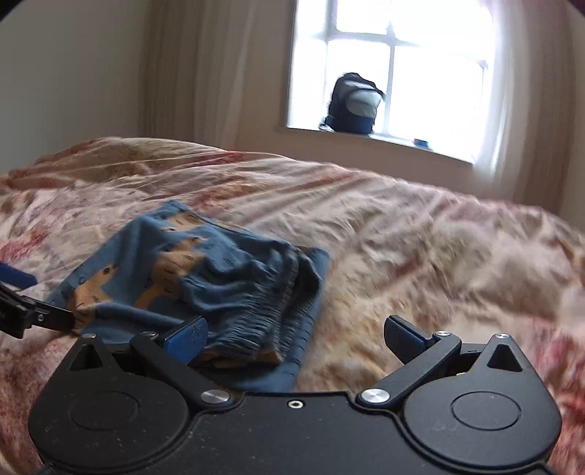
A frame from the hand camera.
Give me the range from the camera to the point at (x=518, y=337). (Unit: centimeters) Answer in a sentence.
The range from the camera to the point at (x=518, y=337) is 17.5cm.
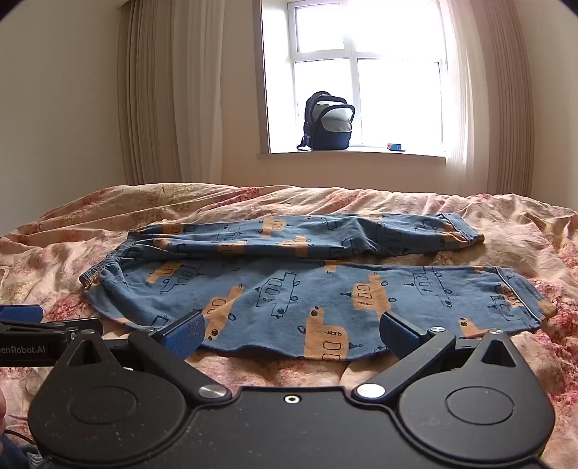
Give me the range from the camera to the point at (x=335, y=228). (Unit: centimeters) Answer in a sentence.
The range from the camera to the point at (x=335, y=228) is 44.4cm.
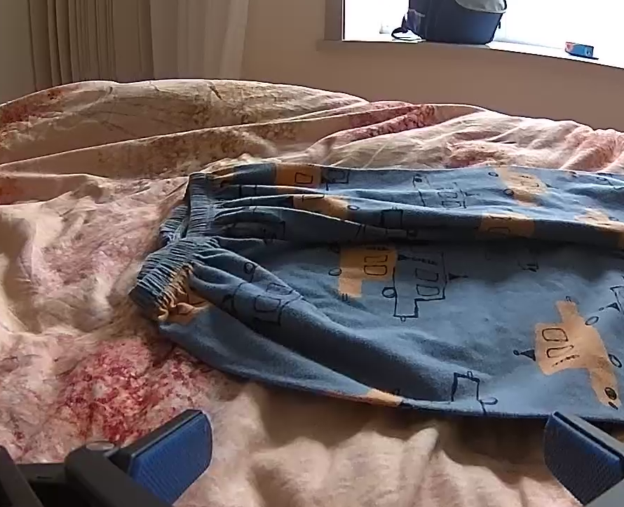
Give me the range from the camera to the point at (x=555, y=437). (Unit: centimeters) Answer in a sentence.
The range from the camera to the point at (x=555, y=437) is 11.9cm.
